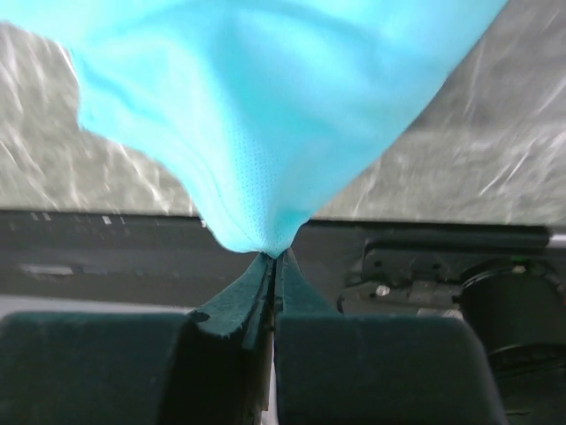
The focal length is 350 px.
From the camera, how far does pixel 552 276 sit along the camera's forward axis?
228 mm

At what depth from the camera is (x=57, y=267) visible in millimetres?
314

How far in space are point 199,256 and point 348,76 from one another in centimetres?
18.5

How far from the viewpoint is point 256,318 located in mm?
76

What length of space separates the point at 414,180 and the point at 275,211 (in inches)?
4.24

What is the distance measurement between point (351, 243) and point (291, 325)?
222mm

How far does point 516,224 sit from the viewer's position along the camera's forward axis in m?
0.223

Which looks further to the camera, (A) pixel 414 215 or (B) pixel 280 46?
(A) pixel 414 215

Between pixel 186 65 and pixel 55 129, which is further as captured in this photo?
pixel 55 129

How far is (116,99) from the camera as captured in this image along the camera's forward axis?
0.615ft

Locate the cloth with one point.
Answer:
(265,97)

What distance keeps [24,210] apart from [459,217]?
0.325 metres

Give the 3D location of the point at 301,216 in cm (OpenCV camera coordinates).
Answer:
(0.5, 0.2, 15.0)

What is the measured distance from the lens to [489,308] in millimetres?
216

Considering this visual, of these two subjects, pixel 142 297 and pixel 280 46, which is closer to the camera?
pixel 280 46

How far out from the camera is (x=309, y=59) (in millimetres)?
157

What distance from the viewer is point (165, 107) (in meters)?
0.180

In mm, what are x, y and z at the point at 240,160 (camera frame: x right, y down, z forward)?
(-20, -20, 140)
